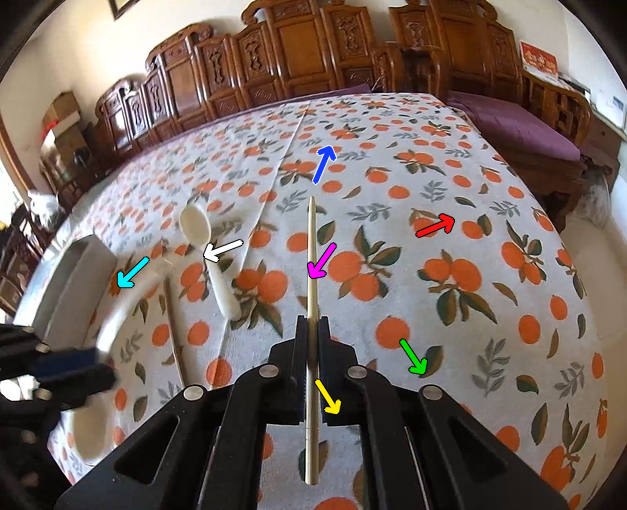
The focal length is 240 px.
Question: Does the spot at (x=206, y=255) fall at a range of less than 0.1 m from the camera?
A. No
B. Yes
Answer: A

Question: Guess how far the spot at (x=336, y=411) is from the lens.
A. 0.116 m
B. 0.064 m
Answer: B

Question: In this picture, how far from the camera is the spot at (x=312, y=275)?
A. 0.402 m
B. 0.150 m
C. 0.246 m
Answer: B

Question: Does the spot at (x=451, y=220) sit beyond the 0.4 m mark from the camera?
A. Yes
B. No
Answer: B

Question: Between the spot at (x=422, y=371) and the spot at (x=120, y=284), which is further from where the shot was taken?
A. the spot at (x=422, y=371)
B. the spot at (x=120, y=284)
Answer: B

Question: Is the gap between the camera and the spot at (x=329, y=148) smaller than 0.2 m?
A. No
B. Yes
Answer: A

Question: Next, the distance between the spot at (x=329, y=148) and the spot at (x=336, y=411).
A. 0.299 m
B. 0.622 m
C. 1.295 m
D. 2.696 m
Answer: A

